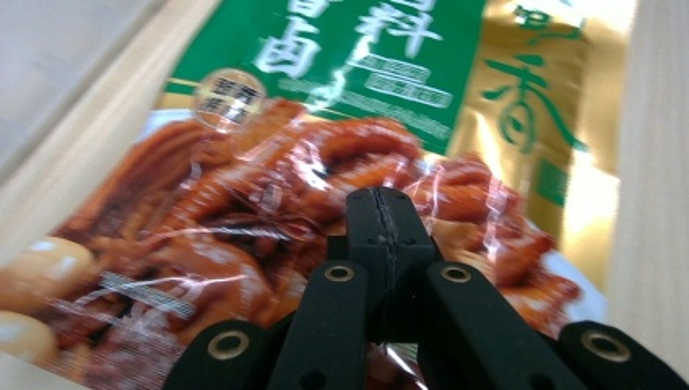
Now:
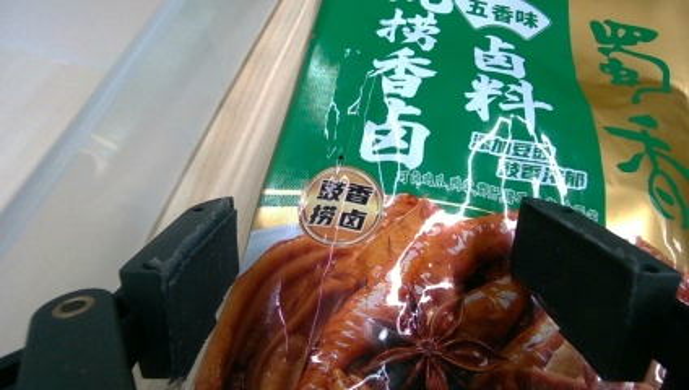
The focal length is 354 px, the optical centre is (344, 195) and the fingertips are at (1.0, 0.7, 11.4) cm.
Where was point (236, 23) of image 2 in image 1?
out of view
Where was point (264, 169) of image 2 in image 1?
[176, 62]
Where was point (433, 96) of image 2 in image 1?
[334, 18]
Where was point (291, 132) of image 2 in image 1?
[205, 36]
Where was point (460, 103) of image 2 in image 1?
[353, 25]
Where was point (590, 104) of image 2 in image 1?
[480, 40]
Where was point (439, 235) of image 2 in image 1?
[302, 133]
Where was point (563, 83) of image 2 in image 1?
[464, 20]
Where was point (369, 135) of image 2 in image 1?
[267, 48]
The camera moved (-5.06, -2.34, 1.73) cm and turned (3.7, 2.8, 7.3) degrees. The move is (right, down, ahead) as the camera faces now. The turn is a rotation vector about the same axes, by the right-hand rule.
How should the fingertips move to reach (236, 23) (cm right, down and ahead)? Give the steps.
Same point in image 1: out of view, so can't triangulate
Depth ≈ 15.1 cm
Right of the camera = (x − centre x) × depth / focal length = (236 − 344) × 15.1 / 354 = -4.6 cm
Down from the camera = (y − centre y) × depth / focal length = (23 − 195) × 15.1 / 354 = -7.3 cm
Offset = (right, down, depth) − fingertips = (-4.6, -7.3, 15.1) − (1.0, 0.7, 11.4) = (-5.6, -8.0, 3.7) cm
If I closed now, would that point be between the fingertips? no
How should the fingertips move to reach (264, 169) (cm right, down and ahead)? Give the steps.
Same point in image 1: (176, 62)
Lens distortion: small
Without the rotation = (176, 62) rotated by (-3.7, -2.8, -7.3) degrees = (144, 108)
Shift in x = 144 − 264 = -120 px
Pixels from centre = 144 − 344 = -200 px
Depth = (focal length × move right − pixels from centre × move ahead) / shift = (354 × (-5.06) − (-200) × 1.73) / (-120) = (-1791.24 − (-346)) / (-120) = -1445.24 / (-120) = 12.0 cm
Right of the camera = (x − centre x) × depth / focal length = (264 − 344) × 12.0 / 354 = -2.7 cm
Down from the camera = (y − centre y) × depth / focal length = (169 − 195) × 12.0 / 354 = -0.9 cm
Offset = (right, down, depth) − fingertips = (-2.7, -0.9, 12.0) − (1.0, 0.7, 11.4) = (-3.7, -1.6, 0.6) cm
If I closed now, would that point be between the fingertips? maybe
